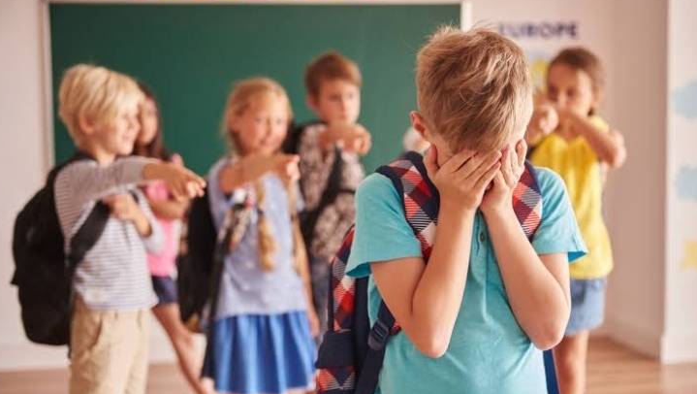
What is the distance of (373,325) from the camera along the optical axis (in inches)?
46.5

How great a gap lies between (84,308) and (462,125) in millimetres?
1327

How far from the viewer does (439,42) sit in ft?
3.64

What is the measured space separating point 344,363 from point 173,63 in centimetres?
297

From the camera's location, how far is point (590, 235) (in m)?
2.48

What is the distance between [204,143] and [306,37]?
781 mm

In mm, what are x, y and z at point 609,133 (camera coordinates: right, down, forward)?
(867, -211, 2493)

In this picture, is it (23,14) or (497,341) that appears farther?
(23,14)

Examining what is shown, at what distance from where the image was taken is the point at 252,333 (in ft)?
7.82

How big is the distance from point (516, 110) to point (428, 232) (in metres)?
0.22

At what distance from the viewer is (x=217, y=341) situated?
7.76 feet

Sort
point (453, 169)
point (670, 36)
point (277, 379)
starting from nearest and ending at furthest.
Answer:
point (453, 169), point (277, 379), point (670, 36)

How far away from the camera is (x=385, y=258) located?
1.08 metres

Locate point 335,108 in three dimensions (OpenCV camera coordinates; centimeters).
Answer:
(-5, -33, 275)

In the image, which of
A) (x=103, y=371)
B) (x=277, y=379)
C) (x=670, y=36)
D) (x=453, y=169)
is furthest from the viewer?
(x=670, y=36)

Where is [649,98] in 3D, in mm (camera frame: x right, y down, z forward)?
(1534, -502, 3827)

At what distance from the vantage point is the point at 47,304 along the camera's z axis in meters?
2.02

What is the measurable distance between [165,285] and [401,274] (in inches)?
83.2

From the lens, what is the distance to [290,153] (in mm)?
2660

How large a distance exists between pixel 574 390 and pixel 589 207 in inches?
24.2

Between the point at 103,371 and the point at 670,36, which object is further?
the point at 670,36

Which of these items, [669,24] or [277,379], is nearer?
[277,379]

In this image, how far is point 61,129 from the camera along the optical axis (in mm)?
3818
